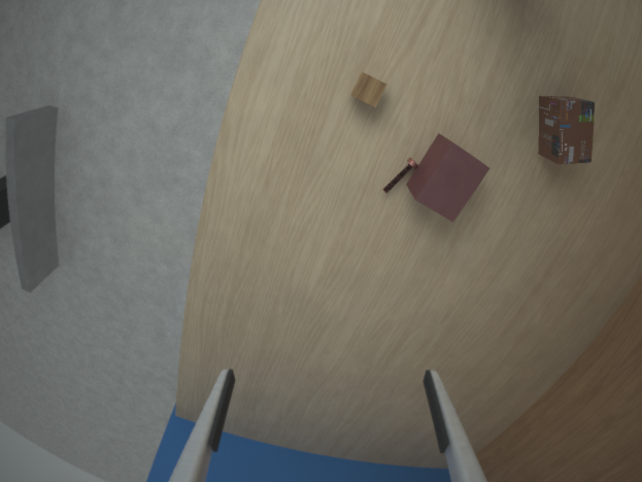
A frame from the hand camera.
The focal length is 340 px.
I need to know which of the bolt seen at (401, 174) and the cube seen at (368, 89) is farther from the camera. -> the bolt
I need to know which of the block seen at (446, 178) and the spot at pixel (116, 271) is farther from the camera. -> the spot at pixel (116, 271)
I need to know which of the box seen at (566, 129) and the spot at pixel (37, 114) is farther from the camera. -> the spot at pixel (37, 114)
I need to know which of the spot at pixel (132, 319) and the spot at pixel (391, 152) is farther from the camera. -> the spot at pixel (132, 319)
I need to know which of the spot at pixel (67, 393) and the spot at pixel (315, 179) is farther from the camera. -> the spot at pixel (67, 393)
